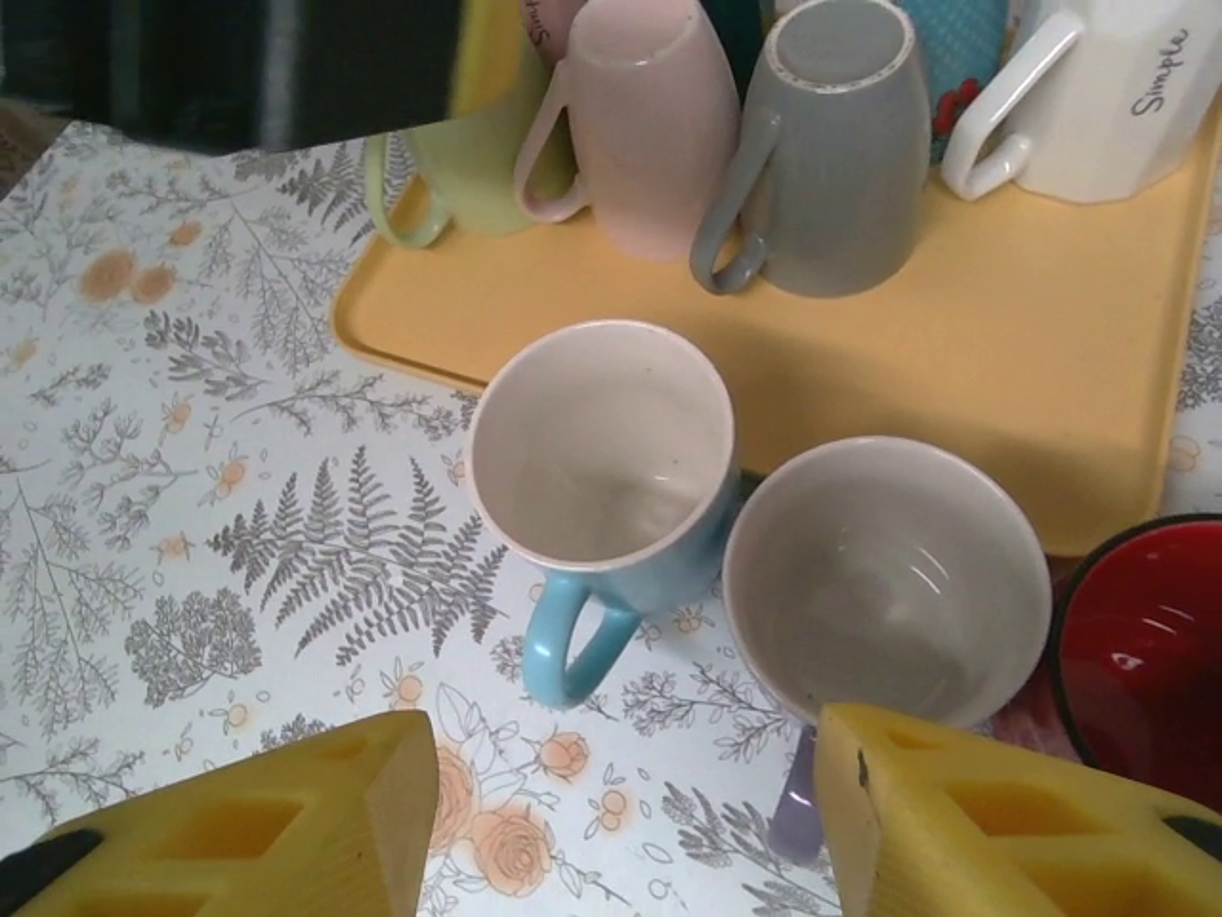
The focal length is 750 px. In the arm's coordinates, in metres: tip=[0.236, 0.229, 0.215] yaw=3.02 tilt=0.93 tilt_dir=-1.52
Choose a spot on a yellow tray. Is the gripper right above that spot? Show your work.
Yellow tray: at (1020, 348)
Where the gripper would land: (747, 802)
Offset right in the image: about 0.131 m
Offset up in the image: about 0.169 m
Image right, in the arm's axes = (cos(yaw), sin(yaw)) = (cos(3.02), sin(3.02)) = (-0.993, 0.121)
Image up, in the arm's axes = (-sin(yaw), cos(yaw)) = (-0.121, -0.993)
Move = offset right * image right + offset up * image up = 0.131 * (-0.993, 0.121) + 0.169 * (-0.121, -0.993) = (-0.151, -0.152) m
Goal = tip + move = (0.236, 0.229) + (-0.151, -0.152) = (0.085, 0.077) m
Length of the move = sqrt((-0.151)^2 + (-0.152)^2) = 0.214 m
Lined up (within 0.02 m)? 0.214 >= 0.02, so no
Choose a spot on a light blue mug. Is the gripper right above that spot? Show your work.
Light blue mug: at (600, 449)
Where the gripper would land: (747, 802)
Offset right in the image: about -0.040 m
Offset up in the image: about 0.122 m
Image right, in the arm's axes = (cos(yaw), sin(yaw)) = (cos(3.02), sin(3.02)) = (-0.993, 0.121)
Image up, in the arm's axes = (-sin(yaw), cos(yaw)) = (-0.121, -0.993)
Move = offset right * image right + offset up * image up = -0.040 * (-0.993, 0.121) + 0.122 * (-0.121, -0.993) = (0.025, -0.126) m
Goal = tip + move = (0.236, 0.229) + (0.025, -0.126) = (0.261, 0.103) m
Length of the move = sqrt(0.025^2 + (-0.126)^2) = 0.128 m
Lined up (within 0.02 m)? 0.128 >= 0.02, so no
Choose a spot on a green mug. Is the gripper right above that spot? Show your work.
Green mug: at (464, 153)
Where the gripper would land: (747, 802)
Offset right in the image: about -0.099 m
Offset up in the image: about 0.278 m
Image right, in the arm's axes = (cos(yaw), sin(yaw)) = (cos(3.02), sin(3.02)) = (-0.993, 0.121)
Image up, in the arm's axes = (-sin(yaw), cos(yaw)) = (-0.121, -0.993)
Move = offset right * image right + offset up * image up = -0.099 * (-0.993, 0.121) + 0.278 * (-0.121, -0.993) = (0.065, -0.288) m
Goal = tip + move = (0.236, 0.229) + (0.065, -0.288) = (0.301, -0.059) m
Length of the move = sqrt(0.065^2 + (-0.288)^2) = 0.295 m
Lined up (within 0.02 m)? 0.295 >= 0.02, so no
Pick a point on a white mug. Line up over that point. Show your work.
White mug: at (1104, 90)
Where the gripper would land: (747, 802)
Offset right in the image: about 0.166 m
Offset up in the image: about 0.242 m
Image right, in the arm's axes = (cos(yaw), sin(yaw)) = (cos(3.02), sin(3.02)) = (-0.993, 0.121)
Image up, in the arm's axes = (-sin(yaw), cos(yaw)) = (-0.121, -0.993)
Move = offset right * image right + offset up * image up = 0.166 * (-0.993, 0.121) + 0.242 * (-0.121, -0.993) = (-0.194, -0.220) m
Goal = tip + move = (0.236, 0.229) + (-0.194, -0.220) = (0.042, 0.009) m
Length of the move = sqrt((-0.194)^2 + (-0.220)^2) = 0.293 m
Already lined up (within 0.02 m)? 0.293 >= 0.02, so no
